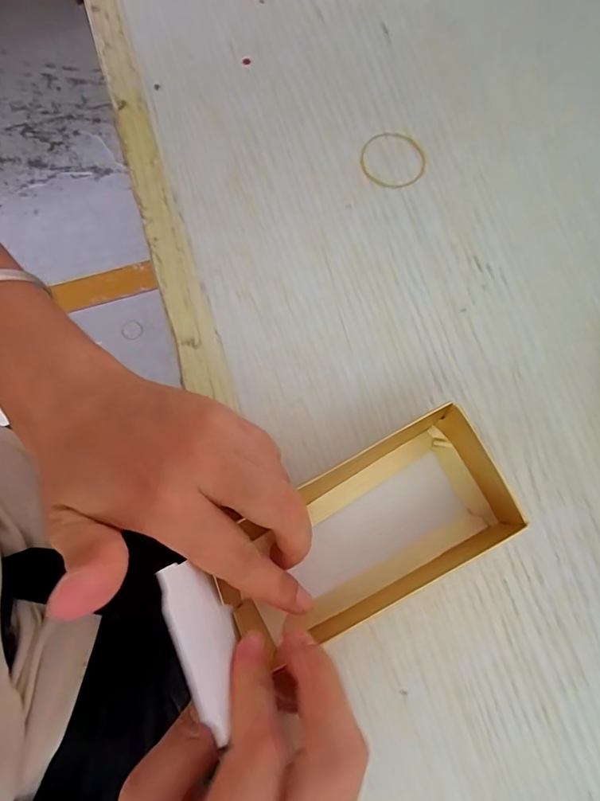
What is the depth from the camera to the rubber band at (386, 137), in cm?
24.5
